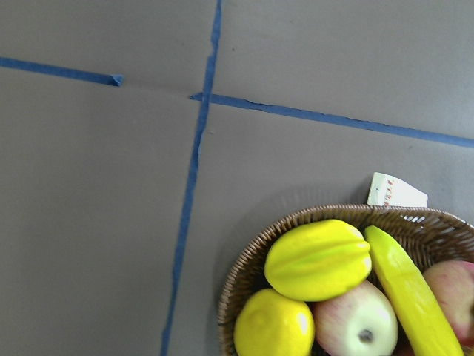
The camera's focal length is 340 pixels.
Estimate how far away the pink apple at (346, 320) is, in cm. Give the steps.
Physical size ~ 7.3 cm
Endpoints: (315, 324), (395, 315)
Size in pixels = sqrt((395 - 315)**2 + (324 - 315)**2) = 81 px
Depth = focal length * physical size / size in pixels = 340 * 7.3 / 81 = 30.6 cm
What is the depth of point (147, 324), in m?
0.360
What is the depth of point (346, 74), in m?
0.390
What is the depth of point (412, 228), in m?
0.372
